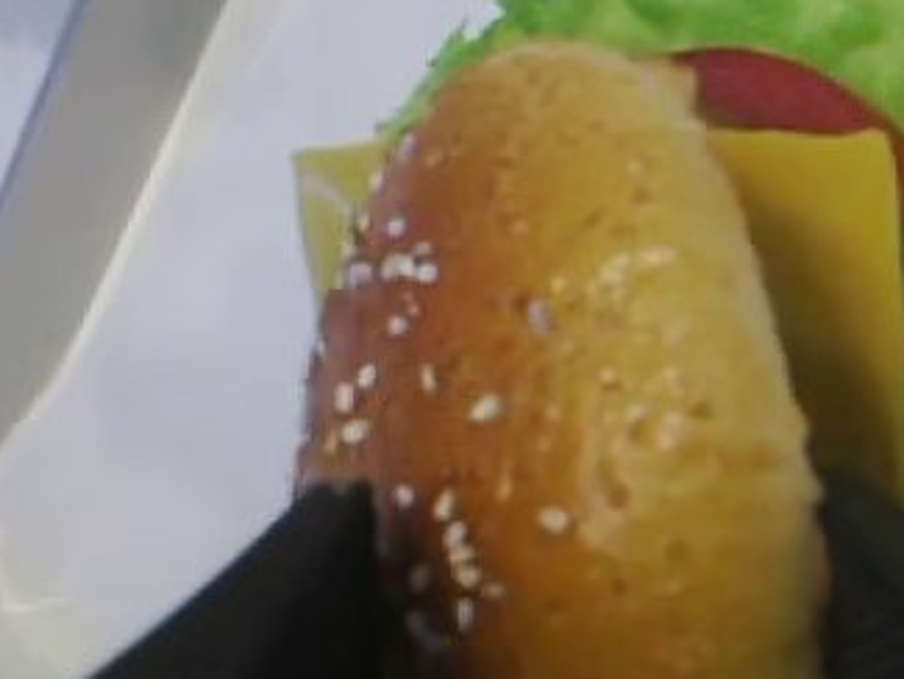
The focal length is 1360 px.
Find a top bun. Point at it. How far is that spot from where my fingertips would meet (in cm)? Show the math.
Where the fingertips would meet: pixel (587, 629), depth ~ 12.1 cm
Top bun: pixel (552, 379), depth ~ 10.6 cm
Ahead = object depth - fingertip depth = 10.6 - 12.1 = -1.5 cm
Right of the fingertips ~ -0.3 cm
Down from the fingertips ~ -2.3 cm
Distance = sqrt(ahead**2 + right**2 + down**2) = sqrt((-1.5)**2 + (-0.3)**2 + (-2.3)**2) = 2.8 cm
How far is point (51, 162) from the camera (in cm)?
26.8
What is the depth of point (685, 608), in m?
0.10
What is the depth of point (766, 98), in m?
0.17
